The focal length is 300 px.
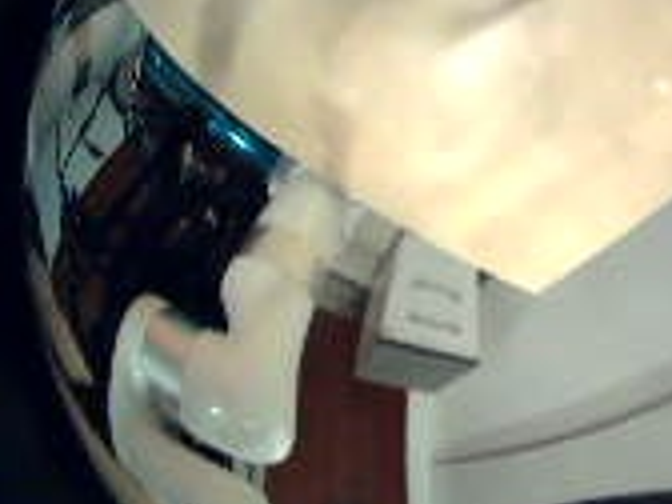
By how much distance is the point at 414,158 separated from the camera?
12.16 inches

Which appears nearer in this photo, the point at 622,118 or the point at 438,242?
the point at 622,118

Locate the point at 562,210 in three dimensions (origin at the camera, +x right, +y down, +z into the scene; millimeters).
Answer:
(248, -43, 279)

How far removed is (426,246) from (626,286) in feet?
2.872

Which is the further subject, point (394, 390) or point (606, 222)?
point (394, 390)

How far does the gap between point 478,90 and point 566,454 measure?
0.978 meters

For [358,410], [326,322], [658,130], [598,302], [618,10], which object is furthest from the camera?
[326,322]

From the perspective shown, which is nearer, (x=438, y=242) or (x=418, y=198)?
(x=418, y=198)

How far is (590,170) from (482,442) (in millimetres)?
1196

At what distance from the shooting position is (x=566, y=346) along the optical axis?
0.767m

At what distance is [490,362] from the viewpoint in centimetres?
114.5

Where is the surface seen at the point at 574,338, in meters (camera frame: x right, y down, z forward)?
(0.675, 0.315, 0.744)

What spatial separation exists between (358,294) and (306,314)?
5.233ft

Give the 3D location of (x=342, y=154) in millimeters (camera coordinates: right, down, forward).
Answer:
(1, -101, 343)

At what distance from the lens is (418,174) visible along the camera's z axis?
1.057ft

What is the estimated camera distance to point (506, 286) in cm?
119.4

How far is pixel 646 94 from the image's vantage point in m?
0.143

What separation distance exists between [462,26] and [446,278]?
1.184 meters

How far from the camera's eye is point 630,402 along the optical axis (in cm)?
49.3

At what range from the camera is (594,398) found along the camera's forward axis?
0.611 meters

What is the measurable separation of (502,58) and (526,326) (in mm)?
1069

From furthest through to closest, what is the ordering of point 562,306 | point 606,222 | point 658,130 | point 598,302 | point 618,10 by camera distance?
point 562,306, point 598,302, point 606,222, point 658,130, point 618,10

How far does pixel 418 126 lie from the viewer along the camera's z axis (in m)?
0.281
